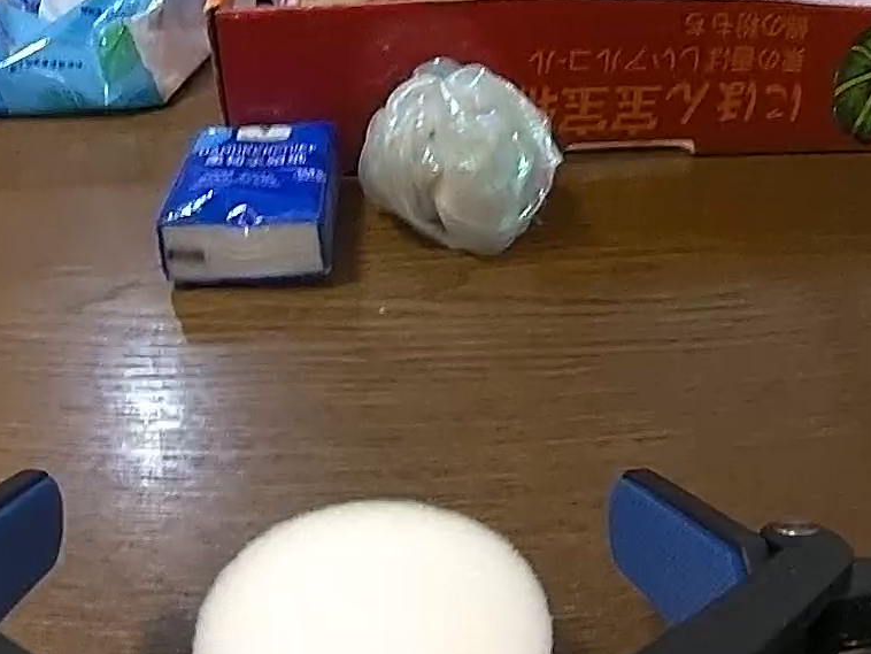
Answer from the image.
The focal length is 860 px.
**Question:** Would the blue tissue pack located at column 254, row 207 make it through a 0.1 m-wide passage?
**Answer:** yes

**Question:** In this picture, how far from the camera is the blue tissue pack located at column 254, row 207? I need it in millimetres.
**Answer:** Close to 270 mm.

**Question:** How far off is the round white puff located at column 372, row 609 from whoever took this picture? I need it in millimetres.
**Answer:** 131 mm, roughly.

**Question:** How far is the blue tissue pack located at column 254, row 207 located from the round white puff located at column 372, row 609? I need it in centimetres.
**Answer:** approx 16.0 cm

